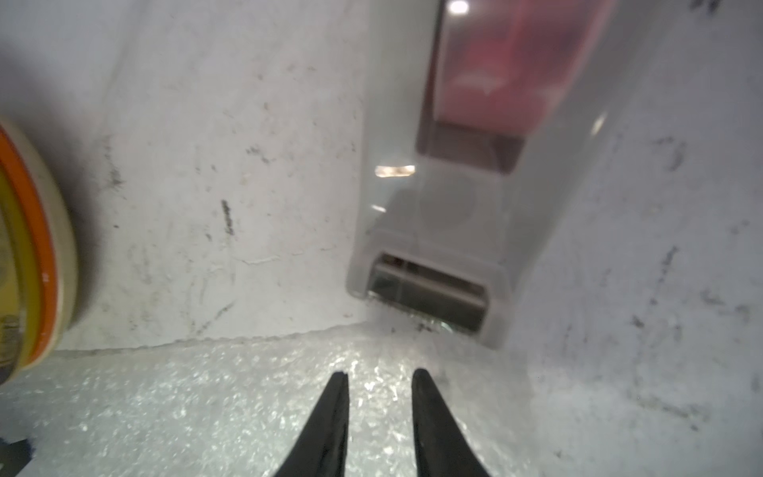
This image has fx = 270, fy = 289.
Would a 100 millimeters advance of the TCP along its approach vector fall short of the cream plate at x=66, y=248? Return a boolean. false
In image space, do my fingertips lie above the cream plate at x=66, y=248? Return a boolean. false
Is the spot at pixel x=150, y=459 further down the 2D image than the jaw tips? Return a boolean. true
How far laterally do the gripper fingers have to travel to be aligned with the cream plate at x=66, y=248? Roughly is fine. 0.16 meters to the left
